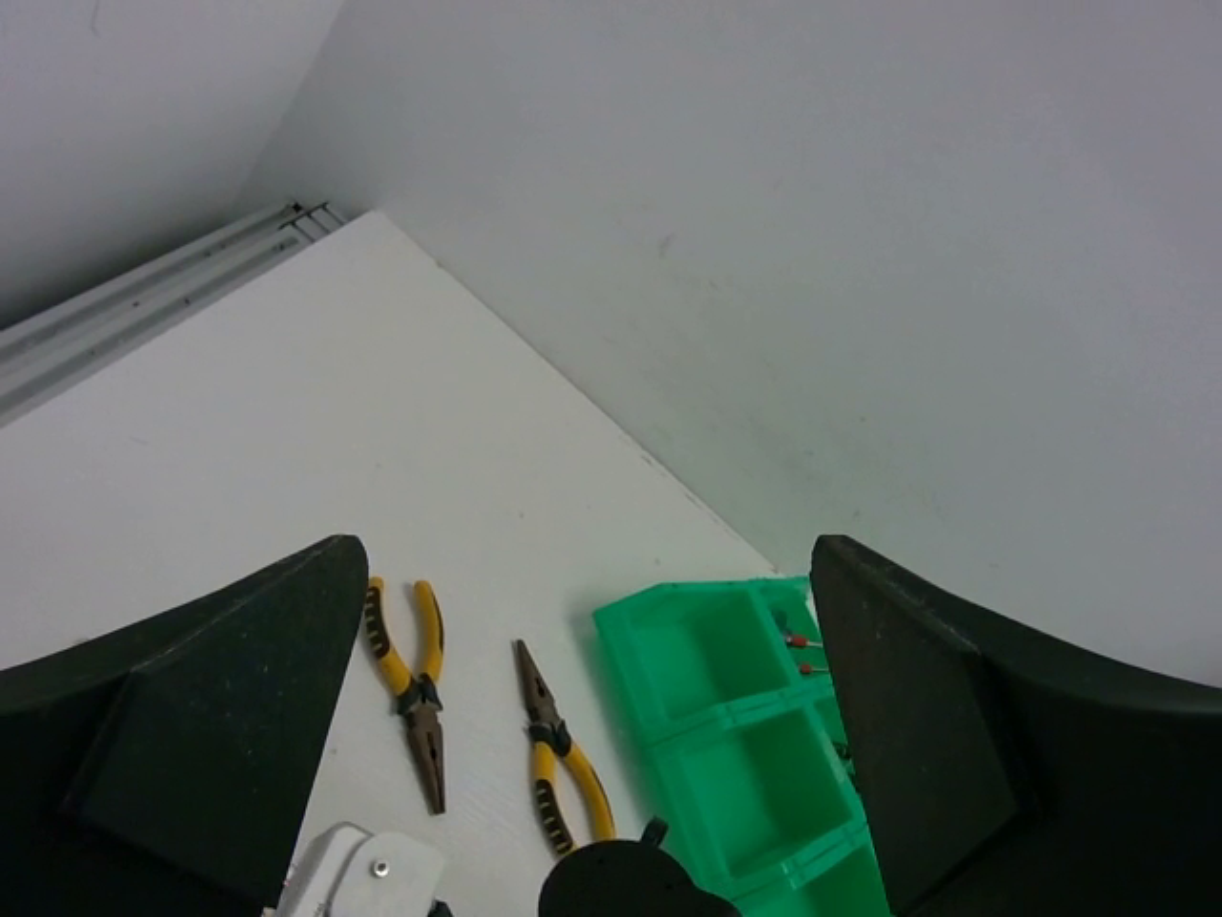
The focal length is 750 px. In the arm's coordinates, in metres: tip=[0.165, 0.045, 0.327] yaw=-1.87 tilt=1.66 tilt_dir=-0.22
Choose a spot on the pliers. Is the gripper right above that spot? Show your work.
Pliers: at (411, 690)
Spot straight below the gripper: below the image
Offset right in the image ≈ 0.115 m
Offset up in the image ≈ 0.157 m
Image right, in the arm's axes = (cos(yaw), sin(yaw)) = (cos(-1.87), sin(-1.87)) = (-0.295, -0.956)
Image up, in the arm's axes = (-sin(yaw), cos(yaw)) = (0.956, -0.295)
Move = offset right × image right + offset up × image up = 0.115 × (-0.295, -0.956) + 0.157 × (0.956, -0.295) = (0.116, -0.156) m
Target = tip + move = (0.165, 0.045) + (0.116, -0.156) = (0.281, -0.111) m
Distance to move = √(0.116² + (-0.156)²) = 0.194 m
Lined up (within 0.02 m)? 0.194 ≥ 0.02, so no
